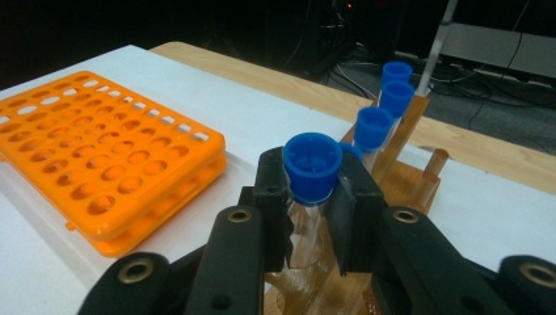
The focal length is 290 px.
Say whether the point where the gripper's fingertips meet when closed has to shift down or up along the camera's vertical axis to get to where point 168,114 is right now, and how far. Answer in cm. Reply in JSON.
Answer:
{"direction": "up", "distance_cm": 4.7}

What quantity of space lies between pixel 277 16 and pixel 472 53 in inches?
37.63

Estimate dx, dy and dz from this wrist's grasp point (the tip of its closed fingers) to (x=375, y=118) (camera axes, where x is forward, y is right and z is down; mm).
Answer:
(23, 38, -25)

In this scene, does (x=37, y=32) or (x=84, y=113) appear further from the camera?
(x=37, y=32)

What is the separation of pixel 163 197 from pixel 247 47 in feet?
4.948

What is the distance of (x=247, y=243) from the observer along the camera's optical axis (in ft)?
0.197

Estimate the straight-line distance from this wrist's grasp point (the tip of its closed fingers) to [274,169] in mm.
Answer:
30

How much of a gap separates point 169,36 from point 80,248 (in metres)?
1.411

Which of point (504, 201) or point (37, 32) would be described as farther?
point (37, 32)

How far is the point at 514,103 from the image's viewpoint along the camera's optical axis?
1.511 m

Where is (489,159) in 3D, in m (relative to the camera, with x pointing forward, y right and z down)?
(0.321, 0.241, 0.003)

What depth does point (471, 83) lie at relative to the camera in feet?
5.487

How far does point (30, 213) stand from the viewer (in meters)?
0.249

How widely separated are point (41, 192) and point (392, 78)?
0.854 feet

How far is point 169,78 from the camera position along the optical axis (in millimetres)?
438

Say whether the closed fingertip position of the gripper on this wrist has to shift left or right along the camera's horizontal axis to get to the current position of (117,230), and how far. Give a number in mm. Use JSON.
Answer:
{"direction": "left", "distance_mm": 115}

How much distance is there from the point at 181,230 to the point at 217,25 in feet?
4.806

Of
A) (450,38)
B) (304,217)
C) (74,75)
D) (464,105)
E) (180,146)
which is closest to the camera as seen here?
(304,217)

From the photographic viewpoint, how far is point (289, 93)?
437 mm

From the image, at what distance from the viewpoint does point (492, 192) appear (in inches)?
10.20

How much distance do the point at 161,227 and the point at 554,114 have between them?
6.305 ft

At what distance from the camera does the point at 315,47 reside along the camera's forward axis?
155.9cm

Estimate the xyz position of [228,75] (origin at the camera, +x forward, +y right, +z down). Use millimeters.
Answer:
(485, -83, -139)

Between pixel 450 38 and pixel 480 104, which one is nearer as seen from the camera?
pixel 450 38

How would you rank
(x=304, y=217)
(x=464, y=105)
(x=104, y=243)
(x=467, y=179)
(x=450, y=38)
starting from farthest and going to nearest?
(x=464, y=105)
(x=450, y=38)
(x=467, y=179)
(x=104, y=243)
(x=304, y=217)

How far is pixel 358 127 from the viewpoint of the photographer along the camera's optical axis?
5.24 inches

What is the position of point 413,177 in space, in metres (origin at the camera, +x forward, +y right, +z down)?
(0.252, 0.121, 0.019)
